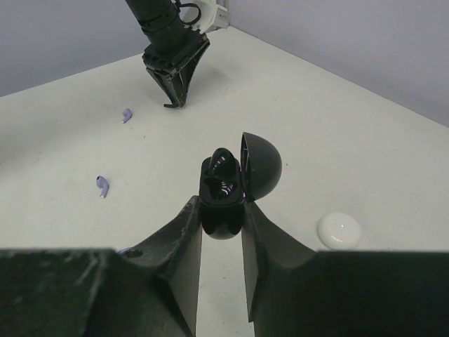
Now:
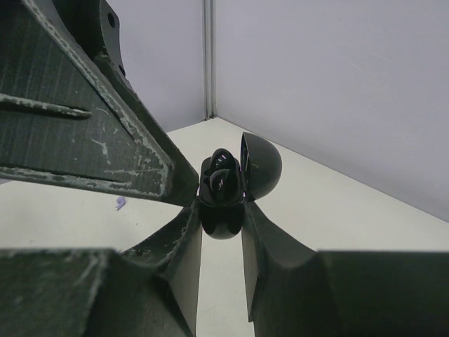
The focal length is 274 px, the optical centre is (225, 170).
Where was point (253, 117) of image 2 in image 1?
[271, 25]
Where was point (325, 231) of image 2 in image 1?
[342, 148]
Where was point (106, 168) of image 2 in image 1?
moved
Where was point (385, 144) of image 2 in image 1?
[424, 53]
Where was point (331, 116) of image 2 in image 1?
[363, 20]
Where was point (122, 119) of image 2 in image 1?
moved
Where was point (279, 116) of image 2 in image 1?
[301, 22]
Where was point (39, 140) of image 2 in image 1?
moved
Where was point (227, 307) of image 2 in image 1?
hidden
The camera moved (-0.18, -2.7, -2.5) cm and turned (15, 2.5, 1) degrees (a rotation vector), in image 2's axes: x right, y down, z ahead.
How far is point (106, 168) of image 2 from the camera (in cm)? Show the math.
In image 1: it moved, so can't triangulate
Depth by eye ≈ 8.6 cm
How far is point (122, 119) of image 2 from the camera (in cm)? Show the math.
In image 1: it moved, so can't triangulate
Depth by eye ≈ 8.7 cm
